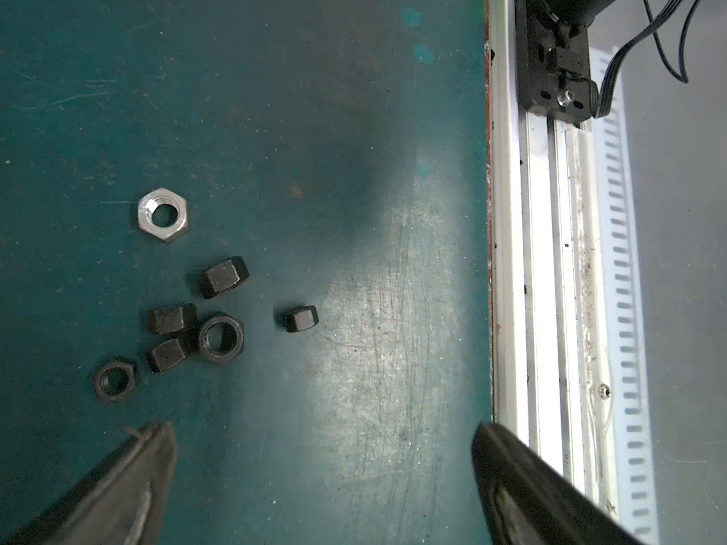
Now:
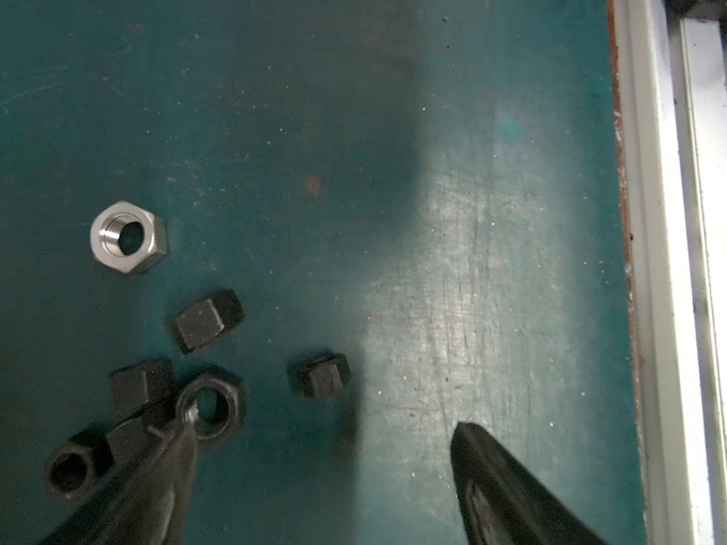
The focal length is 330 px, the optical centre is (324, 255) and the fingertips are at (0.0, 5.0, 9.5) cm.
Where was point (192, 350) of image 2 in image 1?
[214, 295]
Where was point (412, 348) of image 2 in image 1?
[357, 306]
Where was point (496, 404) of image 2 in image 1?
[408, 344]
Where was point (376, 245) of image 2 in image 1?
[337, 235]
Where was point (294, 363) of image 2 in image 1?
[279, 311]
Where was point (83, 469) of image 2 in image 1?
[125, 379]
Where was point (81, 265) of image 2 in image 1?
[121, 232]
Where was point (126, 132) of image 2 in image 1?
[160, 137]
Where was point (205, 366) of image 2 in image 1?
[216, 310]
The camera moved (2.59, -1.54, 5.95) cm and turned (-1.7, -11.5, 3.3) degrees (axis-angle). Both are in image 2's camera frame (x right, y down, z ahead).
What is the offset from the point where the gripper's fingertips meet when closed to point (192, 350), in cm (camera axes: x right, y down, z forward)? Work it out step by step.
In image 1: (214, 295)
Lens distortion: small
Corrected for the turn = (214, 295) rotated by (1.7, 11.5, -3.3) degrees = (286, 288)
Disparity in x = 286 - 192 = 94 px
Pixels from centre = 286 - 324 = -38 px
Depth = (focal length * move right - pixels from centre * move ahead) / disparity = (330 * 2.59 - (-38) * 5.95) / 94 = (854.7 - (-226.1)) / 94 = 1080.8 / 94 = 11.5 cm
Right of the camera ~ -4.6 cm
Down from the camera ~ 3.1 cm
From the fingertips = (right, down, depth) - fingertips = (-4.6, 3.1, 11.5) - (0.0, 5.0, 9.5) = (-4.6, -1.9, 2.0) cm
Would closing now pinch that exact spot? no
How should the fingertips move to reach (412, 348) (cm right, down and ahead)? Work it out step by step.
In image 1: (357, 306)
Lens distortion: small
Corrected for the turn = (357, 306) rotated by (1.7, 11.5, -3.3) degrees = (429, 294)
Disparity in y = 294 - 348 = -54 px
Pixels from centre = 294 - 255 = 39 px
Depth = (focal length * move down - pixels from centre * move ahead) / disparity = (330 * (-1.54) - 39 * 5.95) / (-54) = (-508.2 - 232.05) / (-54) = -740.25 / (-54) = 13.7 cm
Right of the camera ~ 3.7 cm
Down from the camera ~ 3.6 cm
From the fingertips = (right, down, depth) - fingertips = (3.7, 3.6, 13.7) - (0.0, 5.0, 9.5) = (3.7, -1.4, 4.2) cm
Would closing now pinch that exact spot? no
